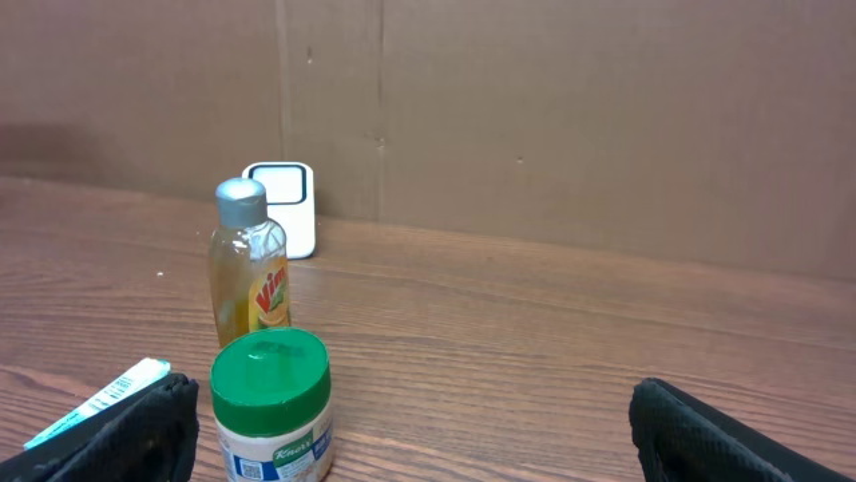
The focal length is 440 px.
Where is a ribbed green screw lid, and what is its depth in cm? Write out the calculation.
Position in the image: (272, 366)
Endpoints: (211, 388), (330, 376)
Span in the image = sqrt((330 - 211)^2 + (388 - 376)^2) = 120 px
Actual span: about 6.2 cm
Depth = focal length * actual span / span in the image = 440 * 6.2 / 120 = 22.7 cm
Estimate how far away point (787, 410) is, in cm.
35.1
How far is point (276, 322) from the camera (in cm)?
31.3
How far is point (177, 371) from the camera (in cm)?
35.1
